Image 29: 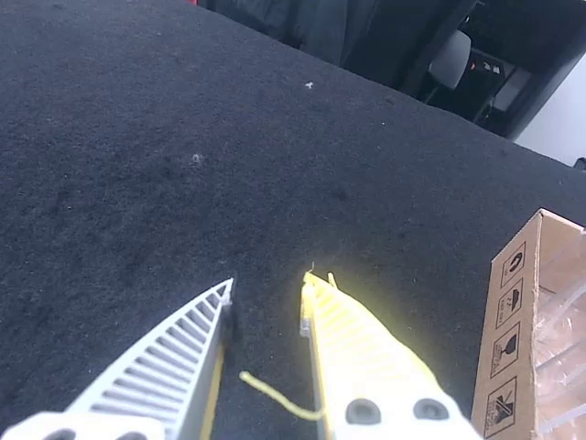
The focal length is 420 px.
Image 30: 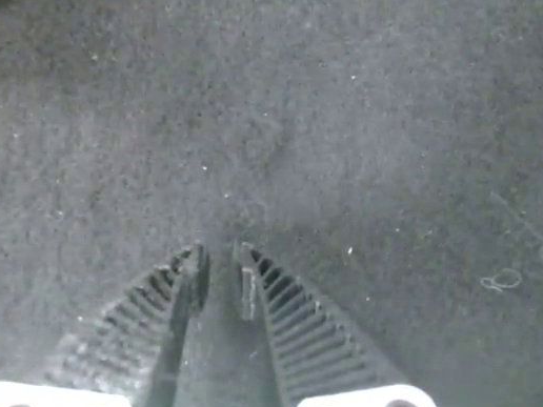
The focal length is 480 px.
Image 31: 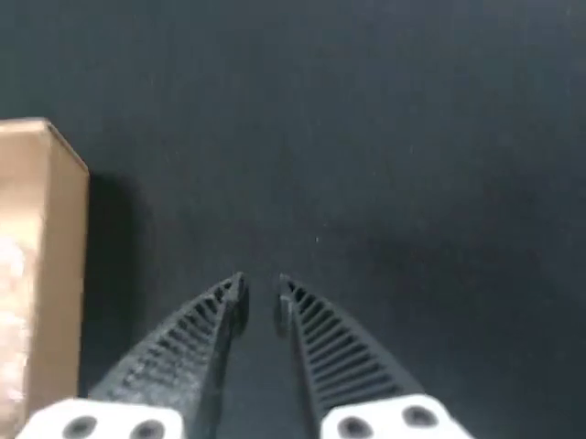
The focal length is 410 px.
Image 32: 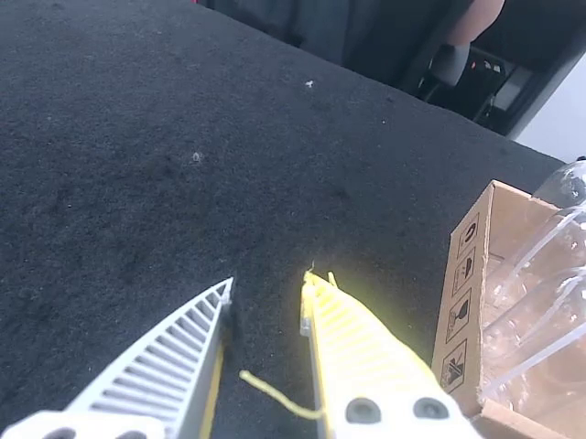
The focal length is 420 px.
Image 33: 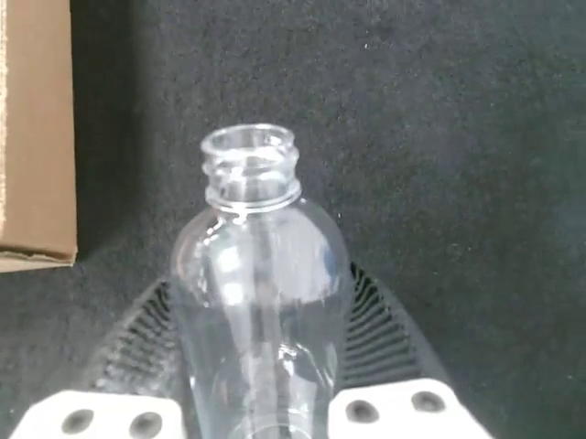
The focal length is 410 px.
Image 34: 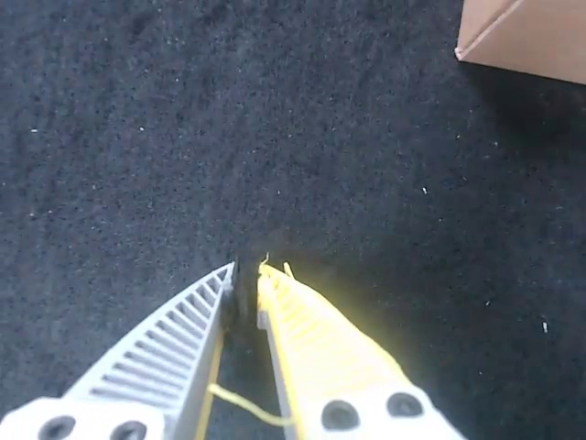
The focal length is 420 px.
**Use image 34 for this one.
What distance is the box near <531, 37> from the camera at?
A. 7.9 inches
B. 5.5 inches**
B

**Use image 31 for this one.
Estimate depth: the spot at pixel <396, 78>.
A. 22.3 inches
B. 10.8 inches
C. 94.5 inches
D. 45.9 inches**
B

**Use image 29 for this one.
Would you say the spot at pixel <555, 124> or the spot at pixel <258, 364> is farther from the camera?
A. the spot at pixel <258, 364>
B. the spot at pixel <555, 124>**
B

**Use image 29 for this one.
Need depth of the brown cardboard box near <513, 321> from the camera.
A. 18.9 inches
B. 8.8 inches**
B

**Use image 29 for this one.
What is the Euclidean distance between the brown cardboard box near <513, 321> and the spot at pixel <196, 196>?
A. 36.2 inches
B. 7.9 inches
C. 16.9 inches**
B

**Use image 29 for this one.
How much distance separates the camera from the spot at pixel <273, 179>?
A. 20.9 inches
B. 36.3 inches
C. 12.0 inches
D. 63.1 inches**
C

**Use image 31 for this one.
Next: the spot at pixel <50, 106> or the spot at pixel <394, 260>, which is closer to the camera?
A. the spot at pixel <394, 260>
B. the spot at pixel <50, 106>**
A

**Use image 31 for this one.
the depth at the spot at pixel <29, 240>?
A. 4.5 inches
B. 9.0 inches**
B

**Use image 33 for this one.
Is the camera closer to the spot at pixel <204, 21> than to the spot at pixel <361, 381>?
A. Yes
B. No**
B

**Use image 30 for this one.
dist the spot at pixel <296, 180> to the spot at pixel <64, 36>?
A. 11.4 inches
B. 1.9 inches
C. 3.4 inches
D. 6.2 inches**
C

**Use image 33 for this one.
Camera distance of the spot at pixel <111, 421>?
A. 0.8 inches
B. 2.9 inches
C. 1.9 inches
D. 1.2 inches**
B

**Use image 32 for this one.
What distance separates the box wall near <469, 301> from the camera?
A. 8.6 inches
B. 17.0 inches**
A

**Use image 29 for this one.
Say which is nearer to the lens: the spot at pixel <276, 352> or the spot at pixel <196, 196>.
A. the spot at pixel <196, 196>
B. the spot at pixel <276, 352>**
B

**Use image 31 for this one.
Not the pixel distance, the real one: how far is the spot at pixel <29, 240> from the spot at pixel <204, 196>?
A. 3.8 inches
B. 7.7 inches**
A

